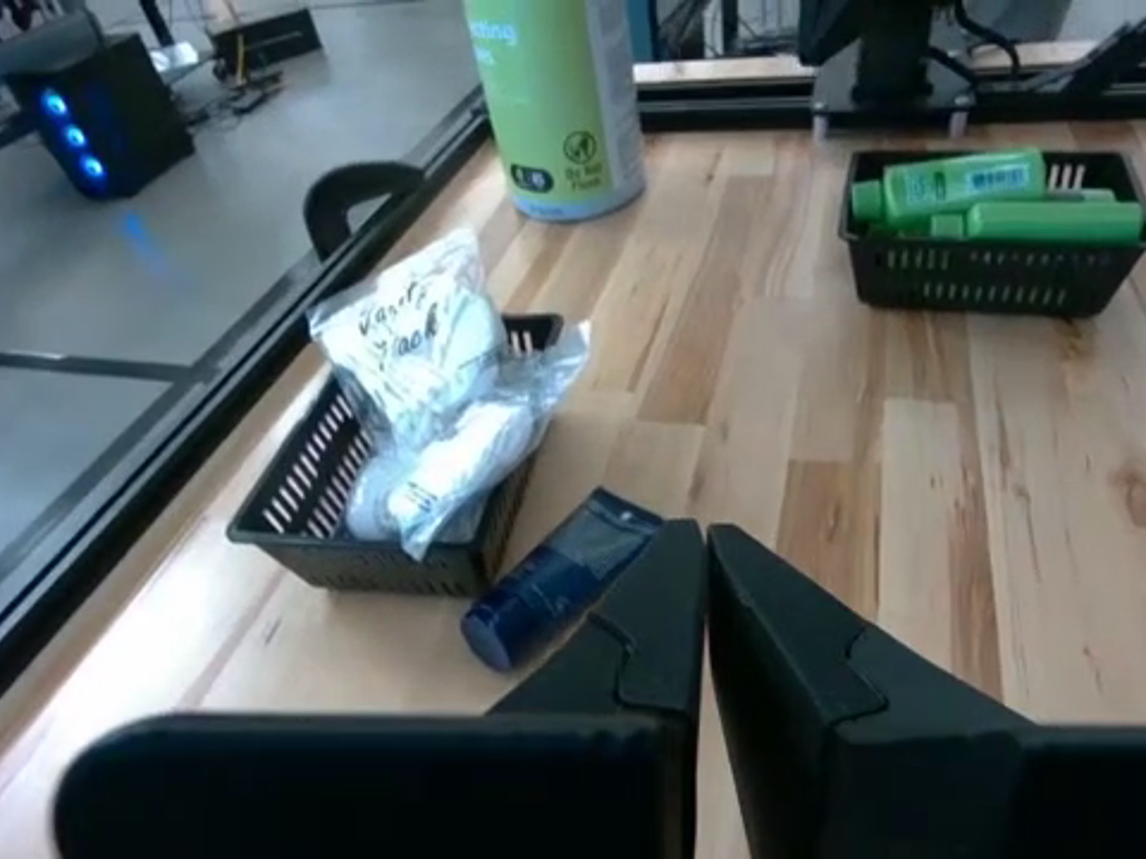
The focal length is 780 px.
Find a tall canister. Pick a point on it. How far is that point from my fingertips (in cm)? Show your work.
Where the fingertips would meet: at (700, 571), depth ≈ 11.0 cm
Tall canister: at (552, 44), depth ≈ 50.9 cm
Ahead = object depth - fingertip depth = 50.9 - 11.0 = 39.9 cm
Right of the fingertips ≈ -6.0 cm
Down from the fingertips ≈ -27.9 cm
Total distance = √(ahead² + right² + down²) = √(39.9² + (-6.0)² + (-27.9)²) = 49.1 cm
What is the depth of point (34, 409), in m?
2.16
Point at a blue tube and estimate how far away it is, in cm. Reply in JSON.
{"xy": [567, 571], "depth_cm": 32.6}
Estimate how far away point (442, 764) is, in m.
0.03
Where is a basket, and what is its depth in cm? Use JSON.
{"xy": [1044, 277], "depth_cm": 41.4}
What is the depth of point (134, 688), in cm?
33.7
